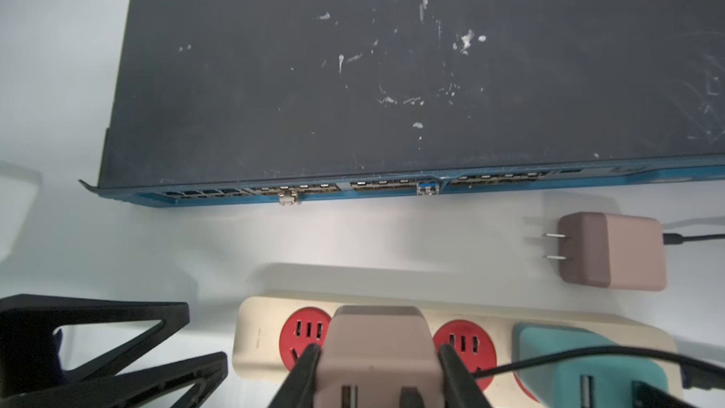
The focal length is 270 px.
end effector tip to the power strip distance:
103 mm
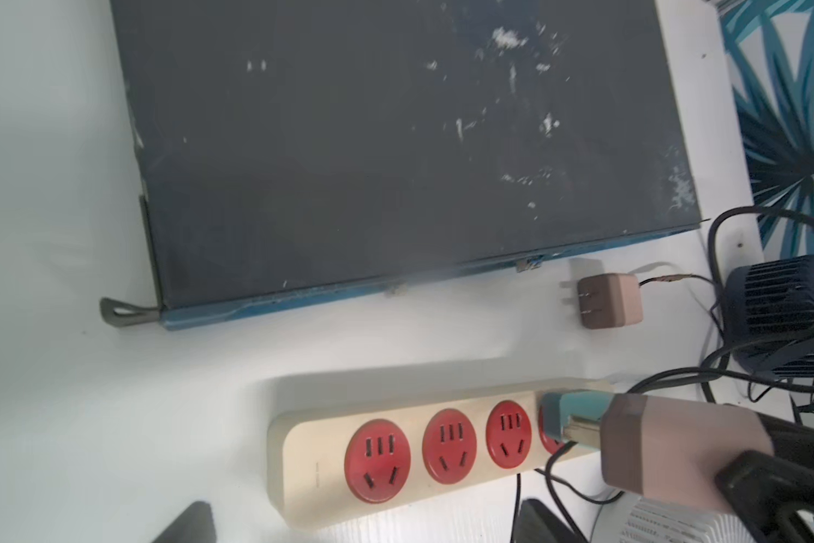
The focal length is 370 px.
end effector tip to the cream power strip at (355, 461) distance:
83 mm
